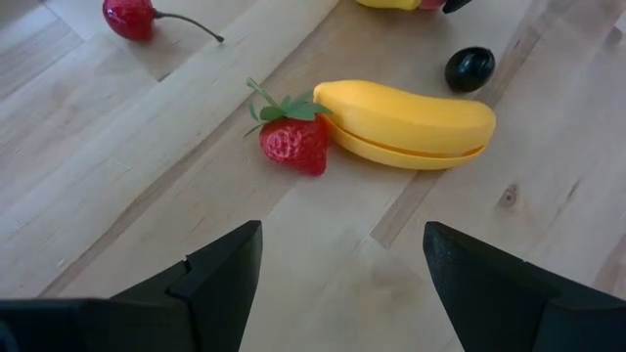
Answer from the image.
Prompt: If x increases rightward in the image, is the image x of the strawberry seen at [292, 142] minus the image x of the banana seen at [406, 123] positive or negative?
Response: negative

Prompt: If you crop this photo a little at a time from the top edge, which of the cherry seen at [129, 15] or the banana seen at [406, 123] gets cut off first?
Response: the cherry

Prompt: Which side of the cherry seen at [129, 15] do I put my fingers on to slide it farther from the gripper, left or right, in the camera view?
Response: right

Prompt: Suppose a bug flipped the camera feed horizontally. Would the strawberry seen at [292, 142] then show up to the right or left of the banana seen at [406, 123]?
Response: right

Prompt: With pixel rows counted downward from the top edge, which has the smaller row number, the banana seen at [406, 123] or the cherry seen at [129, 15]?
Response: the cherry

